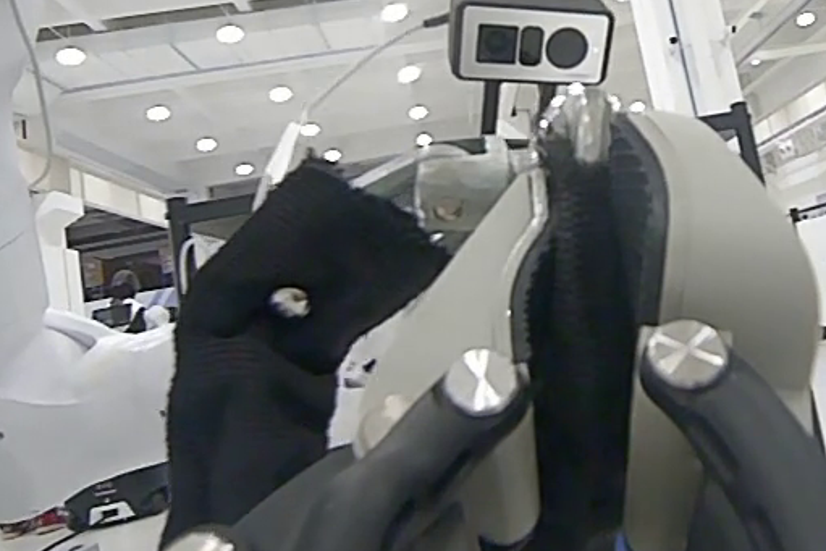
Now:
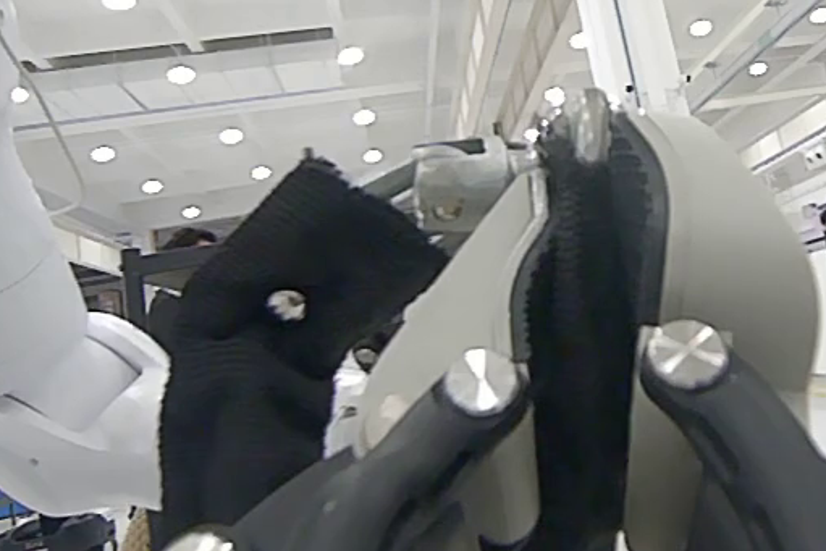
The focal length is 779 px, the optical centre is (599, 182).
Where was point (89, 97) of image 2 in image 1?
[143, 58]
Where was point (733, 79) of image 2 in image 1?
[779, 30]
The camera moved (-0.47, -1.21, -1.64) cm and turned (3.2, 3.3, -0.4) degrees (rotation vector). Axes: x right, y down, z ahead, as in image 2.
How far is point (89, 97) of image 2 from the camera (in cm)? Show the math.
Match in image 1: (143, 58)
Lens distortion: small
Corrected for the turn = (143, 58) rotated by (-3.2, -3.3, 0.4) degrees = (85, 95)
Shift in x = 85 - 89 = -4 px, too small to triangulate
Depth ≈ 546.7 cm
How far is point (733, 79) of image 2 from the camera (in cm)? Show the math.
Match in image 1: (779, 30)
Lens distortion: small
Corrected for the turn = (779, 30) rotated by (-3.2, -3.3, 0.4) degrees = (732, 77)
Shift in y = 77 - 79 = -2 px, too small to triangulate
Depth ≈ 583.1 cm
